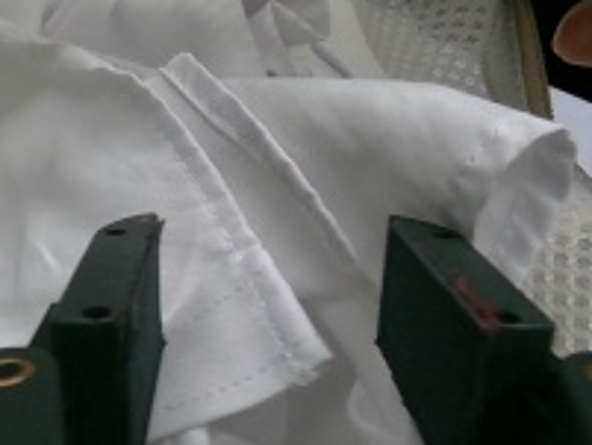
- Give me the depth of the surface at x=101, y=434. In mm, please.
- The surface at x=101, y=434 sits about 69 mm away.
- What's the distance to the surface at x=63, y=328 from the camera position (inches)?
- That's 2.6 in.
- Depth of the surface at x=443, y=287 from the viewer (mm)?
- I'd estimate 83 mm.
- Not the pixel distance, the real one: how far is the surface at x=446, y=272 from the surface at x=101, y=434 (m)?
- Roughly 0.048 m.
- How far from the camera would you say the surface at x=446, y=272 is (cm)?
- The camera is 8.6 cm from the surface at x=446, y=272.
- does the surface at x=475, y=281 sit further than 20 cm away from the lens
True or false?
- False
